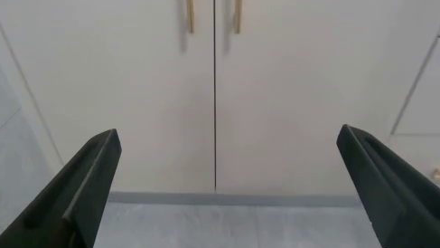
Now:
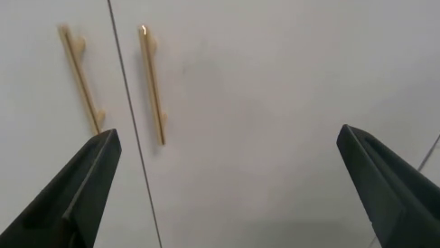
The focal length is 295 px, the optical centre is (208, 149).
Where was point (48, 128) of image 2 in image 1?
[151, 29]
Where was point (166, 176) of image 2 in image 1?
[232, 74]
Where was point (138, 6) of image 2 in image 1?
out of view
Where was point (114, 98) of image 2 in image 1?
[206, 1]
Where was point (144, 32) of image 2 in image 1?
out of view
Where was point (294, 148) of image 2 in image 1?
[330, 44]
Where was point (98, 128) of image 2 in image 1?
[192, 25]
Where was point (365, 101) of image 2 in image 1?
[382, 0]
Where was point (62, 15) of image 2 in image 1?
out of view
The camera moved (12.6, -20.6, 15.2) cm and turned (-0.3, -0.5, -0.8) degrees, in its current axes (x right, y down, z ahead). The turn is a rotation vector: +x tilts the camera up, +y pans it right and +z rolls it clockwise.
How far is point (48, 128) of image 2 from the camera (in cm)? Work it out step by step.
In image 1: (151, 29)
Lens distortion: small
Corrected for the turn = (151, 29) rotated by (0.3, 0.5, 0.8) degrees = (155, 27)
Disparity in x = 155 - 48 = 107 px
Pixels from centre = 155 - 208 = -53 px
Depth = (focal length * move right - pixels from centre * move ahead) / disparity = (295 * 12.6 - (-53) * 15.2) / 107 = (3717 - (-805.6)) / 107 = 4522.6 / 107 = 42.3 cm
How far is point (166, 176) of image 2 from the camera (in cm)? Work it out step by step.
In image 1: (232, 74)
Lens distortion: small
Corrected for the turn = (232, 74) rotated by (0.3, 0.5, 0.8) degrees = (236, 73)
Disparity in y = 73 - 176 = -103 px
Pixels from centre = 73 - 149 = -76 px
Depth = (focal length * move down - pixels from centre * move ahead) / disparity = (295 * (-20.6) - (-76) * 15.2) / (-103) = (-6077 - (-1155.2)) / (-103) = -4921.8 / (-103) = 47.8 cm
